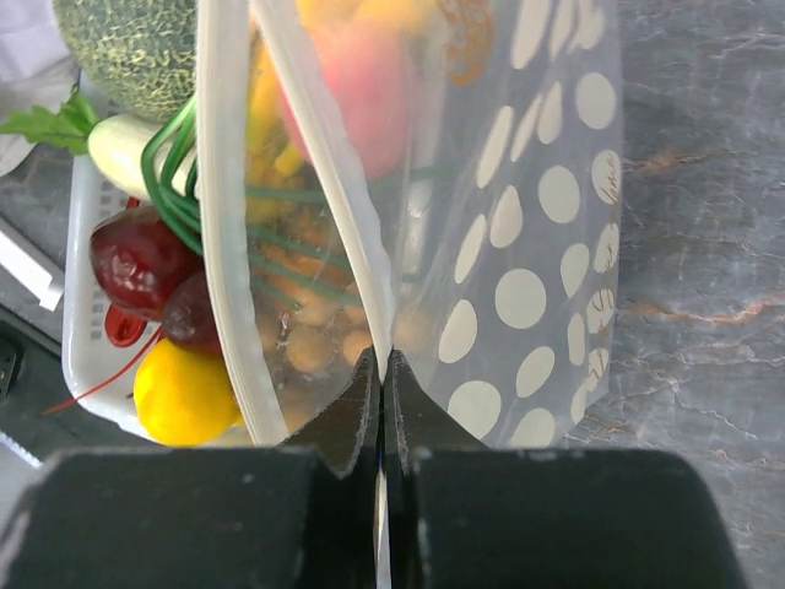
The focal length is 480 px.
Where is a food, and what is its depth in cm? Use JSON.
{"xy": [140, 260], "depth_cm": 29.2}
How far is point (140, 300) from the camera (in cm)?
29.7
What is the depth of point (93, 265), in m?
0.301
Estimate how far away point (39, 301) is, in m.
0.515
